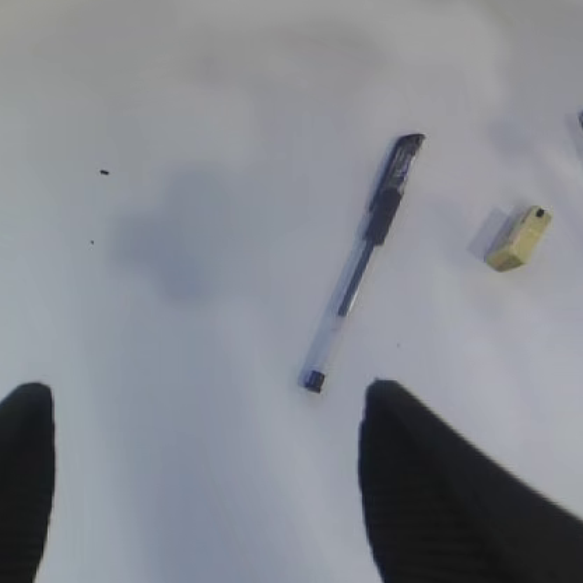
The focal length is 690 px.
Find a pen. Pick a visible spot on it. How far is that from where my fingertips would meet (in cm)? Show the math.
Where the fingertips would meet: pixel (209, 430), depth ≈ 12.0 cm
Pen: pixel (389, 192), depth ≈ 35.6 cm
Ahead = object depth - fingertip depth = 35.6 - 12.0 = 23.6 cm
Right of the fingertips ≈ 9.7 cm
Down from the fingertips ≈ -6.1 cm
Total distance = √(ahead² + right² + down²) = √(23.6² + 9.7² + (-6.1)²) = 26.2 cm
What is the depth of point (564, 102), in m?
0.400
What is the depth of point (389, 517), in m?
0.105
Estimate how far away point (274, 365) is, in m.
0.330
